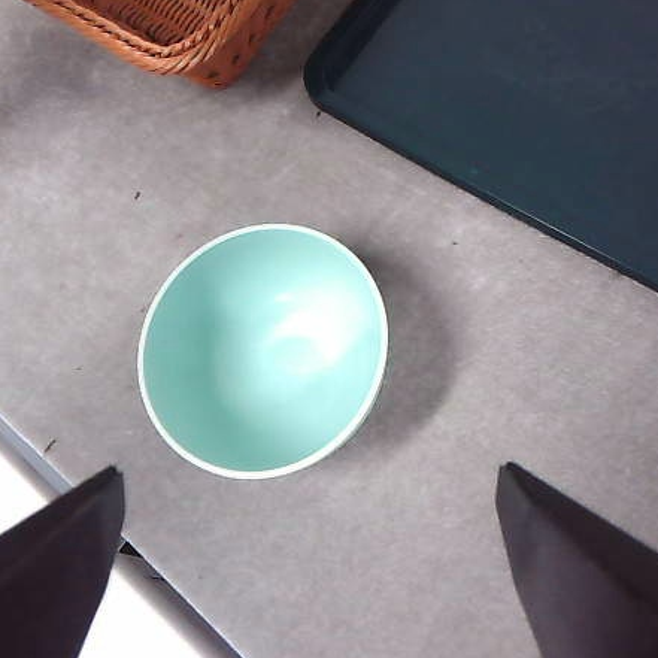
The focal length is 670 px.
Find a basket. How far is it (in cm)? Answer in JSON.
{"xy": [157, 15], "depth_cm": 45.1}
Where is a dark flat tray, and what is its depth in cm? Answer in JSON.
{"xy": [567, 112], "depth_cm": 35.6}
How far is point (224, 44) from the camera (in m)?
0.361
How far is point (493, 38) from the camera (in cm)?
38.3
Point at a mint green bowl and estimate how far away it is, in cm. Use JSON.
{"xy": [264, 351], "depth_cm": 35.9}
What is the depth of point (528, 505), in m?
0.105
